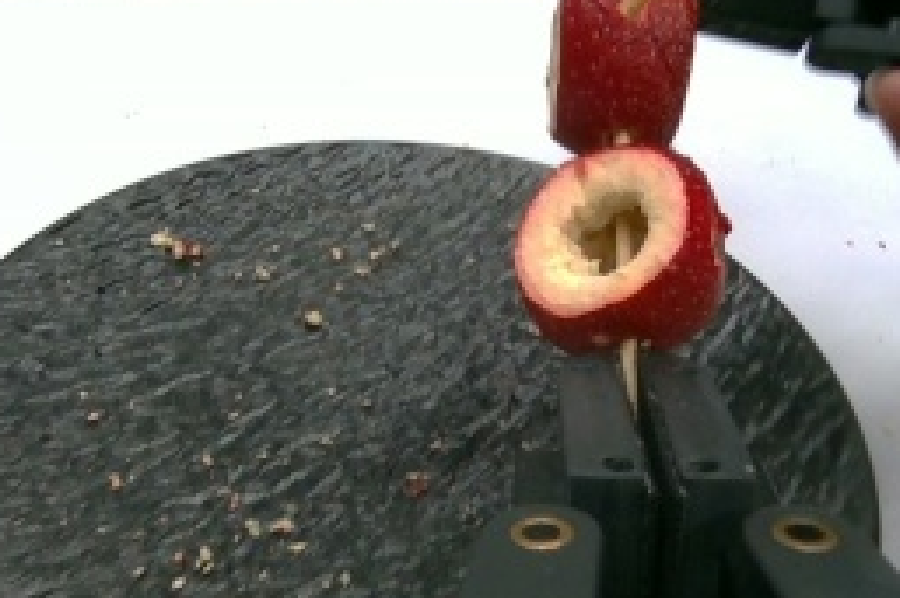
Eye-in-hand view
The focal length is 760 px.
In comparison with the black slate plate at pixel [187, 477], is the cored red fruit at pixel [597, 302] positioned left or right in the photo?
right

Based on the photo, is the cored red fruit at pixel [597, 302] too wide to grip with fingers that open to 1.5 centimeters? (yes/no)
yes

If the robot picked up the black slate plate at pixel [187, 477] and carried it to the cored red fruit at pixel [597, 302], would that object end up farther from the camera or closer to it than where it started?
closer

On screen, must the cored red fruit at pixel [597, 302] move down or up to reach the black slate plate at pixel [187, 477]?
down

